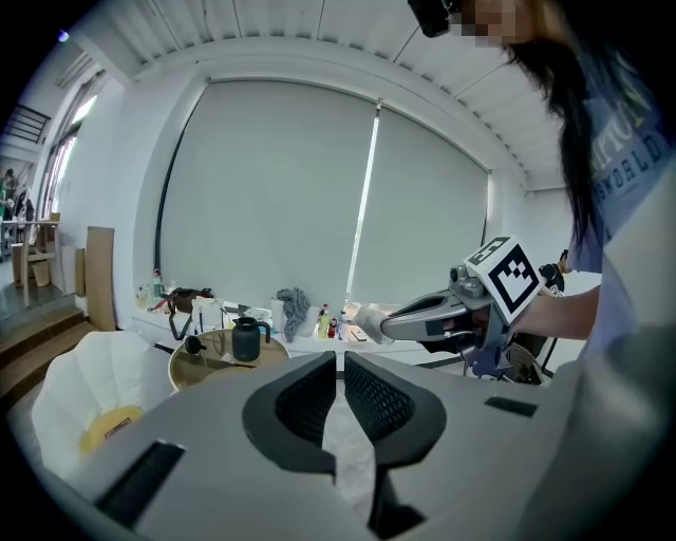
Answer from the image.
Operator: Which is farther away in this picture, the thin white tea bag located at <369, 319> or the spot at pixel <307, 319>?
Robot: Looks like the spot at pixel <307, 319>.
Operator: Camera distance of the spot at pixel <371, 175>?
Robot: It's about 120.6cm away.
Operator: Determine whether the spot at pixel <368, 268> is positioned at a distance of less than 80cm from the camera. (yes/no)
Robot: No.
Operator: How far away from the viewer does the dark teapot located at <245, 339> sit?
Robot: It's 63.1cm away.
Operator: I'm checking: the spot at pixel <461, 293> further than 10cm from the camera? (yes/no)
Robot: Yes.
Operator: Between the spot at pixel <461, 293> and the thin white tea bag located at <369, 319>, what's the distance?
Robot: Approximately 12.4cm.
